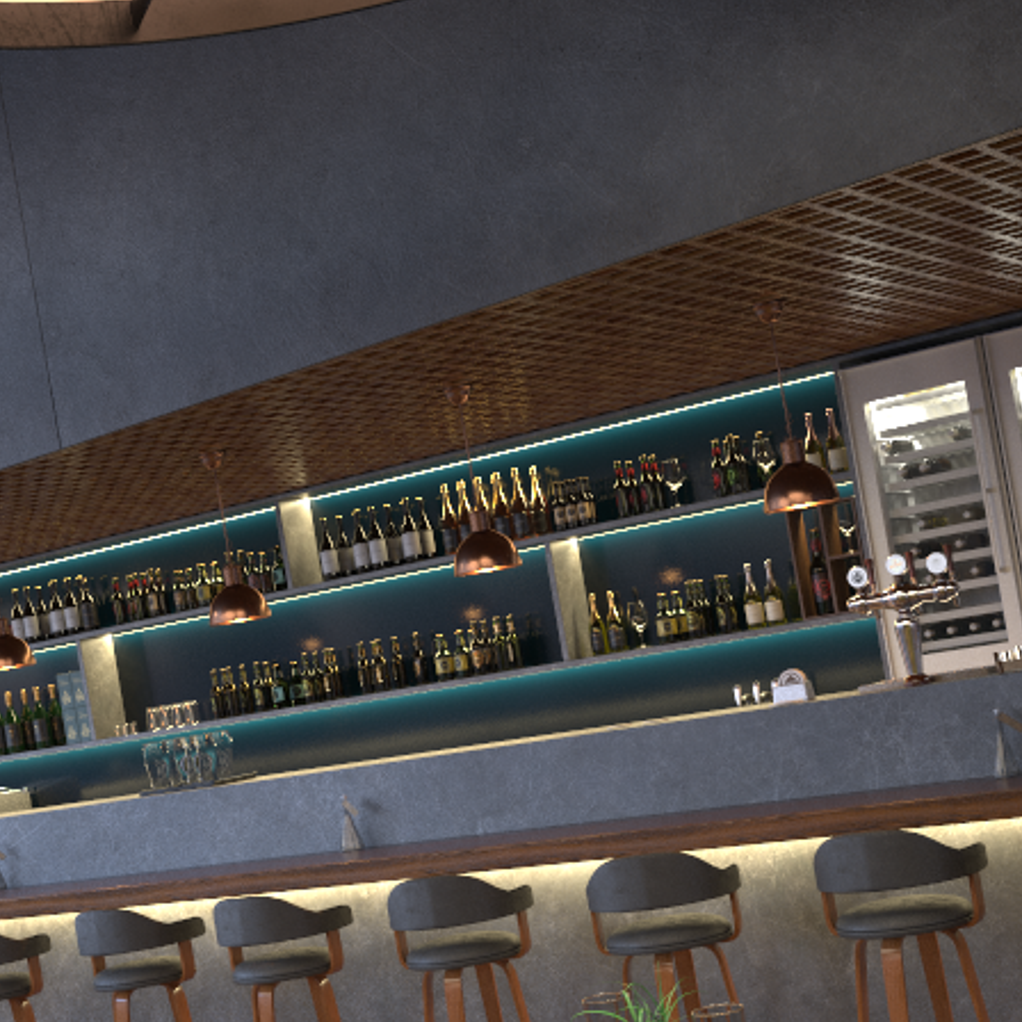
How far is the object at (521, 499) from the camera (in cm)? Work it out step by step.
Opposite edges: (513, 468), (525, 538)
Real size ≈ 32.7 cm
Size in pixels = √((525 - 513)² + (538 - 468)²) = 71 px
Focal length ≈ 2020 px
Depth = focal length · real size / size in pixels = 2020 · 32.7 / 71 = 930.3 cm
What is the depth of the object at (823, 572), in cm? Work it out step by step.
Opposite edges: (813, 530), (827, 614)
Real size ≈ 35.8 cm
Size in pixels = √((827 - 813)² + (614 - 530)²) = 85 px
Depth = focal length · real size / size in pixels = 2020 · 35.8 / 85 = 850.8 cm
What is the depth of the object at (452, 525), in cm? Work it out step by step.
Opposite edges: (443, 484), (456, 559)
Real size ≈ 36.0 cm
Size in pixels = √((456 - 443)² + (559 - 484)²) = 76 px
Depth = focal length · real size / size in pixels = 2020 · 36.0 / 76 = 956.8 cm
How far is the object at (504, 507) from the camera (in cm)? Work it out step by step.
Opposite edges: (503, 477), (510, 544)
Real size ≈ 30.7 cm
Size in pixels = √((510 - 503)² + (544 - 477)²) = 67 px
Depth = focal length · real size / size in pixels = 2020 · 30.7 / 67 = 925.6 cm
